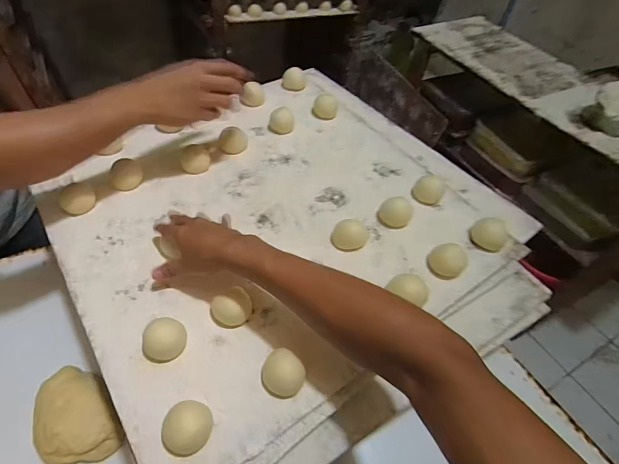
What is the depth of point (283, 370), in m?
0.371
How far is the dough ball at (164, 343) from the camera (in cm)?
40.0
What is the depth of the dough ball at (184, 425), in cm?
35.3
